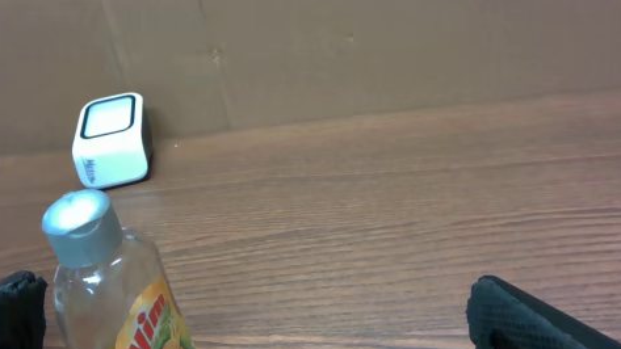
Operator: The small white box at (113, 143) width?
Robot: about 9.5 centimetres
